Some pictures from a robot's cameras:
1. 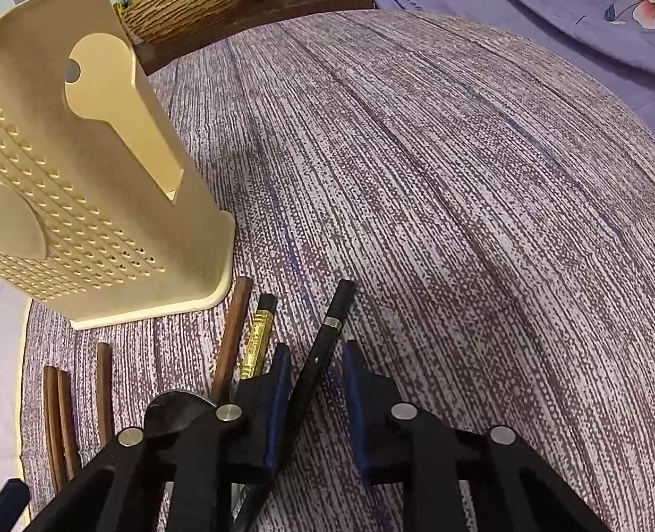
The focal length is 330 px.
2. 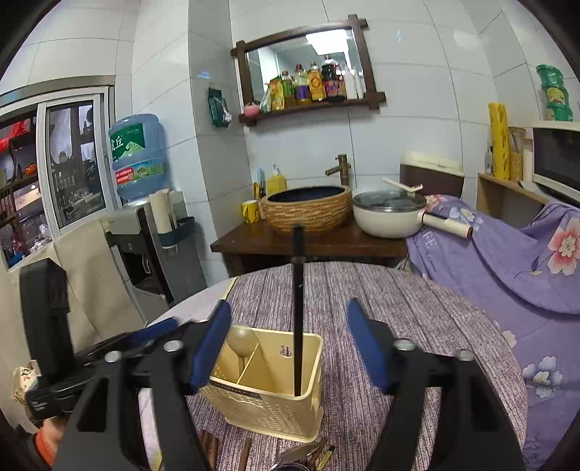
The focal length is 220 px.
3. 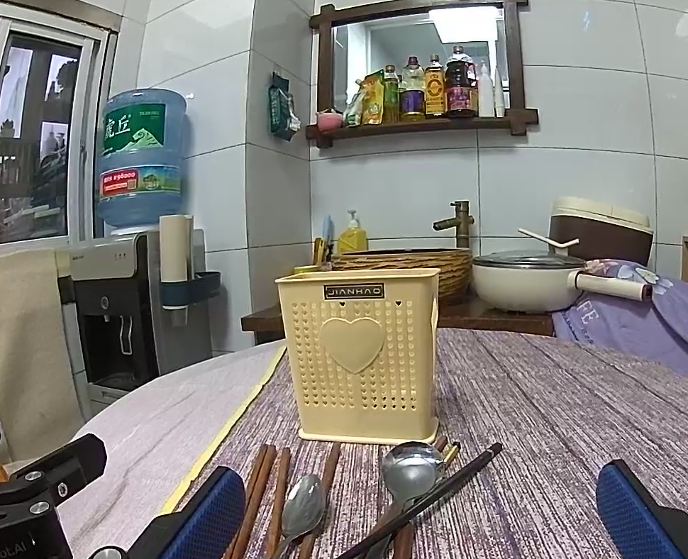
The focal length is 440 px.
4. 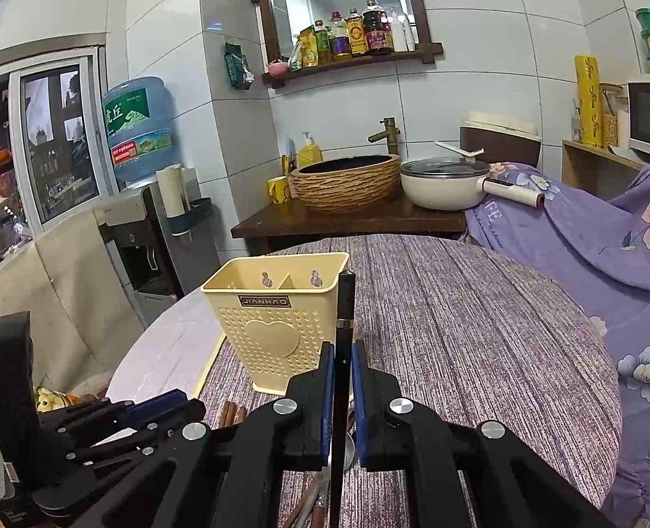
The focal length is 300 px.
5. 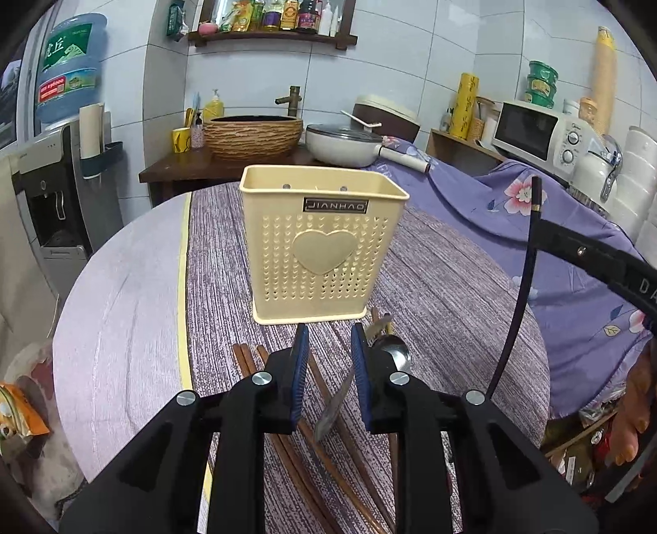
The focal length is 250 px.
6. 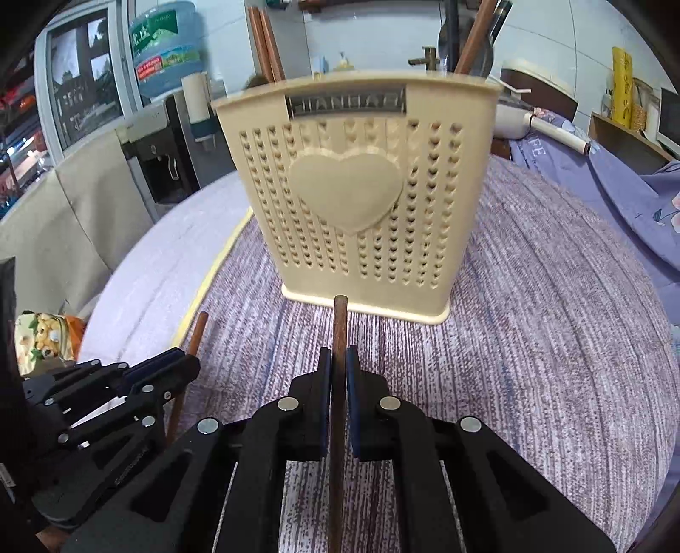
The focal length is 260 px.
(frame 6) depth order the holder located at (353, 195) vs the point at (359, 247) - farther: point at (359, 247)
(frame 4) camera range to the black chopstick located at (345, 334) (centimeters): 11.7
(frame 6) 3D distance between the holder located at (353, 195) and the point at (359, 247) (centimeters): 3.6
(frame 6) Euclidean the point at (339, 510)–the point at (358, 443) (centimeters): 5.8
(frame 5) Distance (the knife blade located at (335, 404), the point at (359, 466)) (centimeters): 6.3
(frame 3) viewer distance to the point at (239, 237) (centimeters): 121.2
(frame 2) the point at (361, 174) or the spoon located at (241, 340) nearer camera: spoon located at (241, 340)
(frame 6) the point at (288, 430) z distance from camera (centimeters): 6.9
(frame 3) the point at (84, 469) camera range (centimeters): 14.0
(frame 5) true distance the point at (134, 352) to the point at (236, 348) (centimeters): 12.0
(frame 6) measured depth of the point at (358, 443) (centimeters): 6.3
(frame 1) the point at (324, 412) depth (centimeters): 11.9
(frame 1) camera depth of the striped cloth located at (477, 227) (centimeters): 14.6
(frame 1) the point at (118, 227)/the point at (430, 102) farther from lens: point at (430, 102)
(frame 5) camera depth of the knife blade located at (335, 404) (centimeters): 20.3
